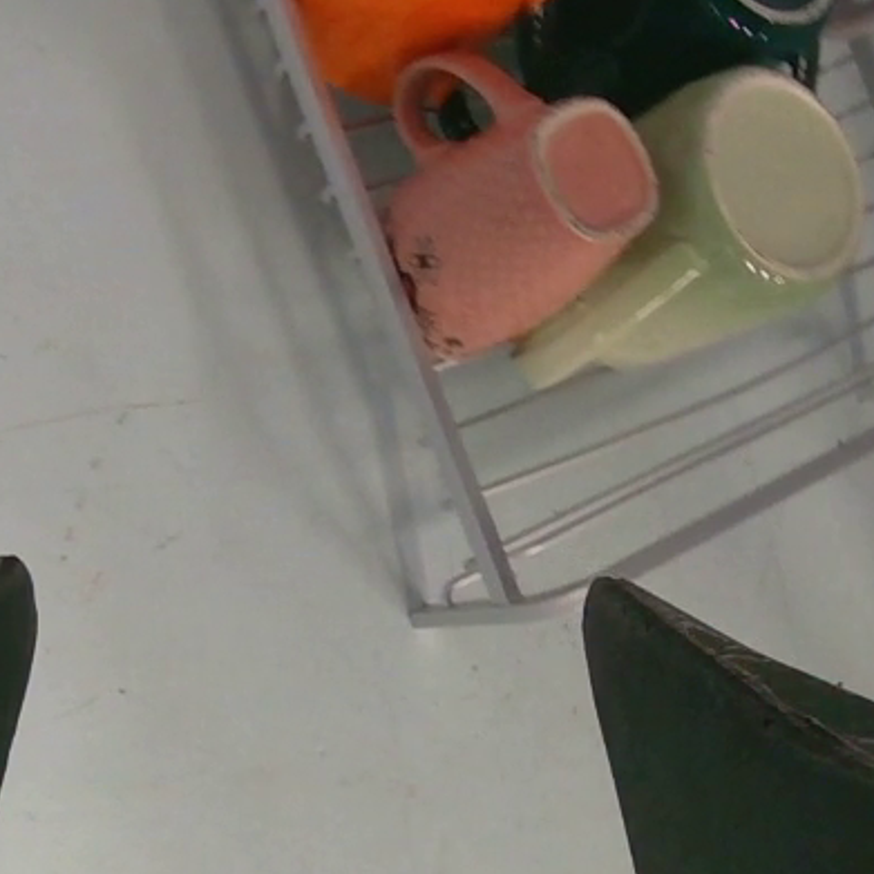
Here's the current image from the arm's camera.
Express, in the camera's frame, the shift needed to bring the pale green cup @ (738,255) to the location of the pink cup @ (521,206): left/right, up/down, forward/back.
Left 73 mm; up 9 mm; back 22 mm.

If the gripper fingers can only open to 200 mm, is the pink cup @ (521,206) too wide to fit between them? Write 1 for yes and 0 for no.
0

